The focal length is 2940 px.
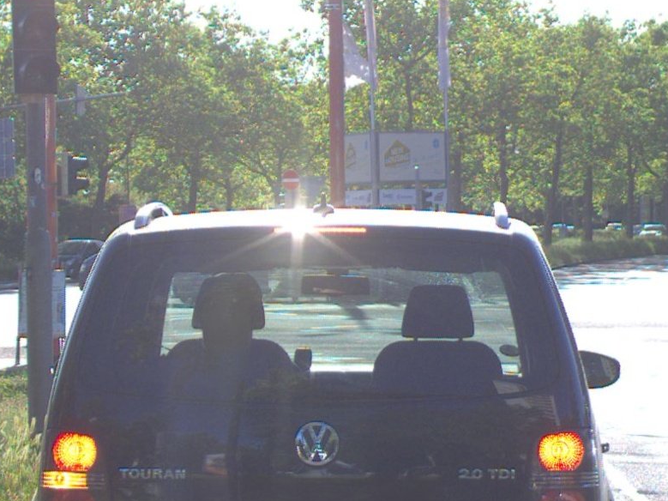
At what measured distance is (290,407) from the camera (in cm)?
975

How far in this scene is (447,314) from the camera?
815 centimetres

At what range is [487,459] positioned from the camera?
315 inches

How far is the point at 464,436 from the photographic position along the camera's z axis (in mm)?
8032

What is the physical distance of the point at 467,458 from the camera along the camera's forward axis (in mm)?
7966

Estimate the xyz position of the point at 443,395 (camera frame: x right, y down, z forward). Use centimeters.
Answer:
(30, 40, 807)

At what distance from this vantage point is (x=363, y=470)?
314 inches

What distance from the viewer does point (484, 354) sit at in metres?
8.01

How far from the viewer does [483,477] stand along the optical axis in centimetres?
797

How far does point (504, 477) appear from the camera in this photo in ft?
26.3
